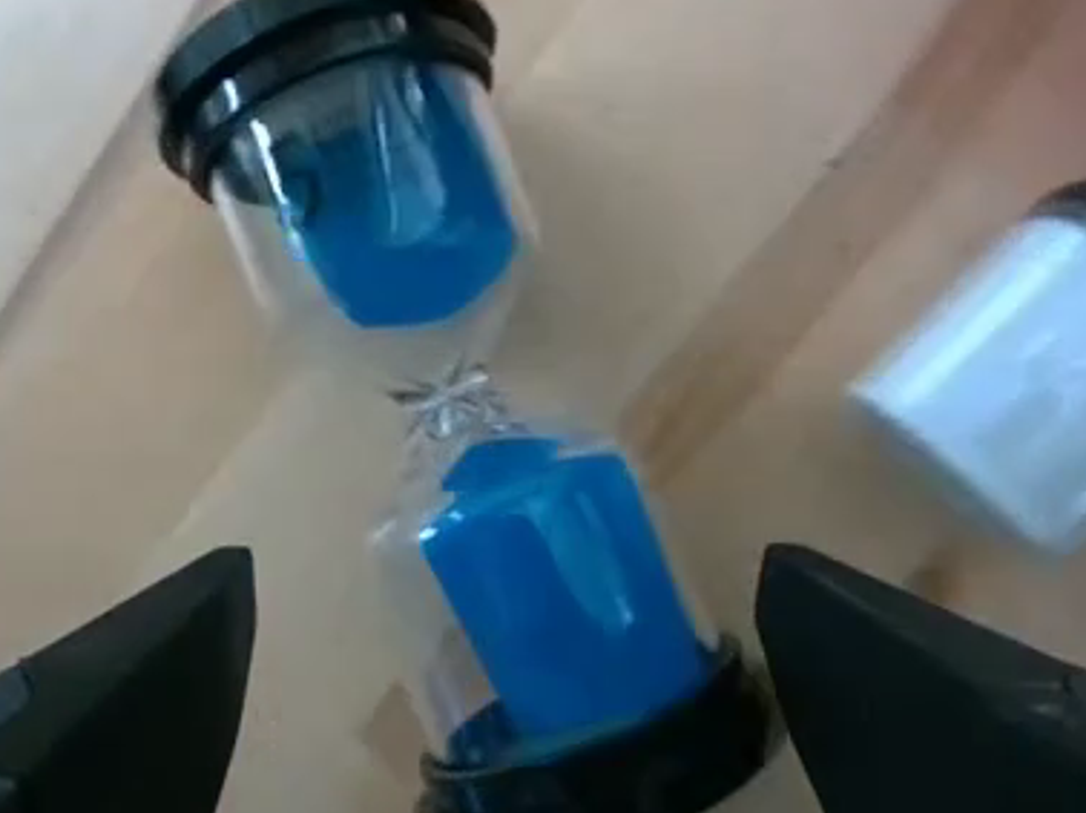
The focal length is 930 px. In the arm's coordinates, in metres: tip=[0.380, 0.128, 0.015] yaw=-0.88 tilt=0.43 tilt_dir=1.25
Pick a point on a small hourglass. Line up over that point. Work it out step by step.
Small hourglass: pixel (587, 702)
Going straight down, the gripper lands at: (513, 581)
Offset right in the picture ≈ 0.009 m
Offset up in the picture ≈ -0.013 m
Picture right, in the arm's axes = (cos(yaw), sin(yaw)) = (cos(-0.88), sin(-0.88)) = (0.637, -0.771)
Picture up, in the arm's axes = (-sin(yaw), cos(yaw)) = (0.771, 0.637)
Move = offset right · picture right + offset up · picture up = 0.009 · (0.637, -0.771) + (-0.013) · (0.771, 0.637) = (-0.004, -0.015) m
Goal = tip + move = (0.380, 0.128) + (-0.004, -0.015) = (0.376, 0.113) m
Distance to move = √((-0.004)² + (-0.015)²) = 0.016 m
Lined up already (within 0.02 m)? 0.016 < 0.02, so yes
